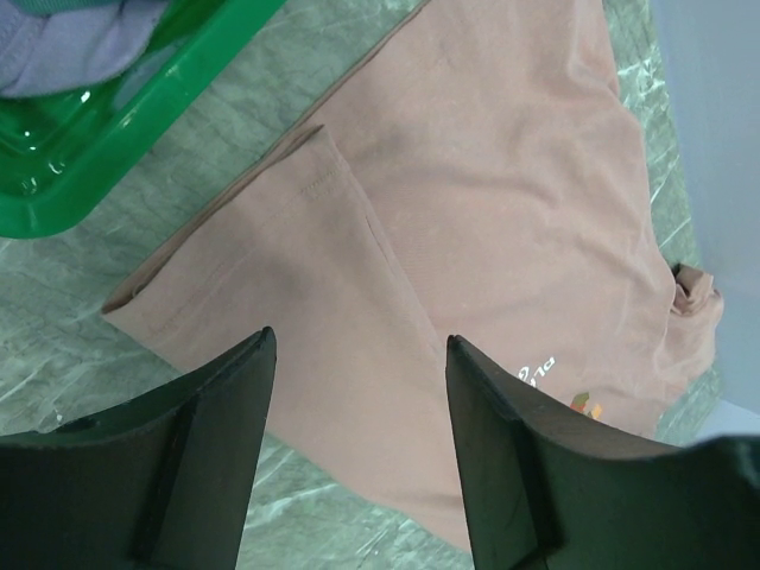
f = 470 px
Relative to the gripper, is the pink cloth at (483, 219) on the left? No
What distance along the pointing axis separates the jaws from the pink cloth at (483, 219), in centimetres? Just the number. 15.2
